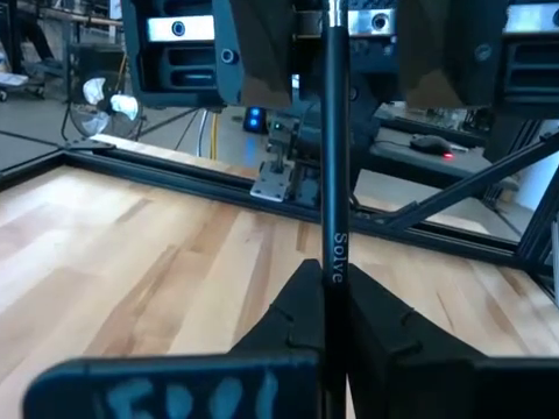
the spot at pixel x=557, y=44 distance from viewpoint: 12.2 centimeters
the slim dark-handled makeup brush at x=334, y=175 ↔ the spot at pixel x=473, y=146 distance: 116.8 centimeters
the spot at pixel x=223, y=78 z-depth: 13.8 centimeters
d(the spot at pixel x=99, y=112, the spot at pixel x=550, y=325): 310.6 centimeters
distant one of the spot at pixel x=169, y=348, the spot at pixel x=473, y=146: the spot at pixel x=473, y=146
